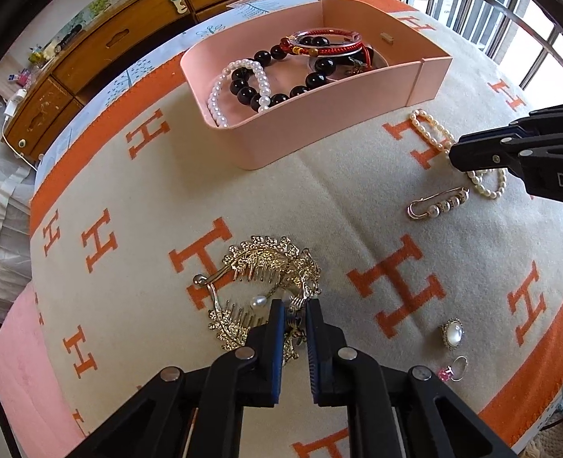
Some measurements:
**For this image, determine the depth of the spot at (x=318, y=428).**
About 106mm.

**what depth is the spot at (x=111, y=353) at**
About 139mm.

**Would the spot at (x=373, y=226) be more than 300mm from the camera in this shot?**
No.

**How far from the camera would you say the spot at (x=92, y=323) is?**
About 148mm.

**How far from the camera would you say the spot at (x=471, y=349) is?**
About 102mm.

